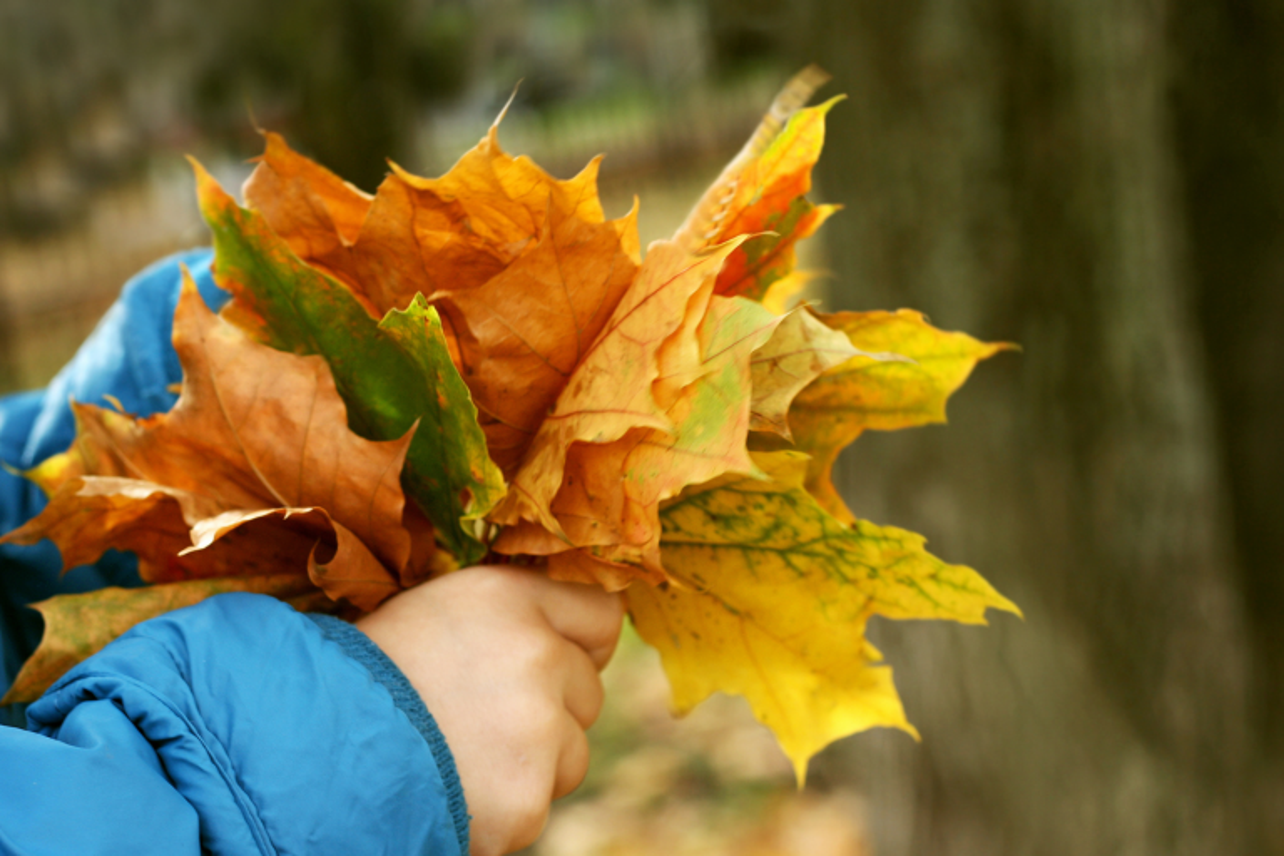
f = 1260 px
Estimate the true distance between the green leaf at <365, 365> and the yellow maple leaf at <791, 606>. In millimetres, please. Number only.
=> 136
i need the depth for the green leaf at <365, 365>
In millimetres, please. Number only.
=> 333
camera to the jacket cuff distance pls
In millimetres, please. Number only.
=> 325
